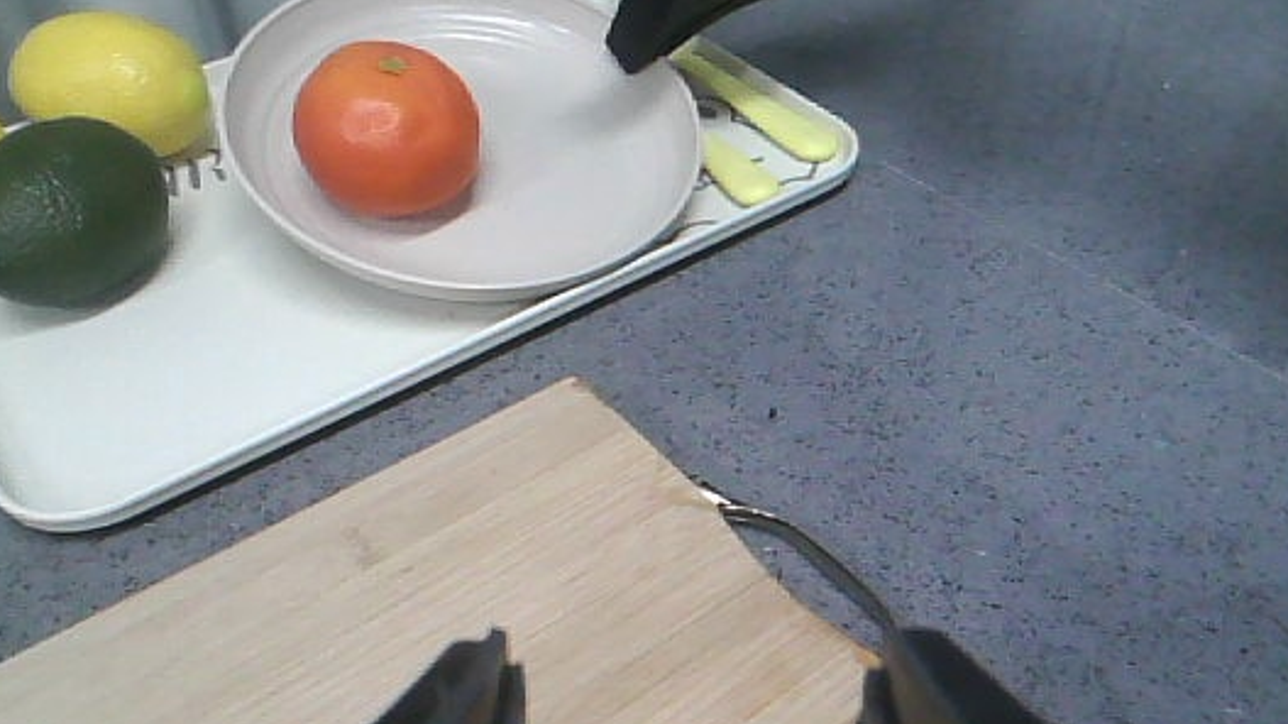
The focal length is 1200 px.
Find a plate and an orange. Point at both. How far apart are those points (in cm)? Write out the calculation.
Plate: at (590, 147), depth ≈ 55.0 cm
Orange: at (384, 123), depth ≈ 46.9 cm
Difference in the image plane ≈ 7.4 cm
Depth difference = 55.0 − 46.9 = 8.1 cm
Distance = √(difference in the image plane² + depth difference²) = √(7.4² + 8.1²) = 11.0 cm
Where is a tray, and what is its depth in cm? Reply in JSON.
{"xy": [91, 417], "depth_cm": 43.4}
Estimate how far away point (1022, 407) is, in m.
0.438
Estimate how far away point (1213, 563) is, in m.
0.386
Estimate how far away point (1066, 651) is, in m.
0.363
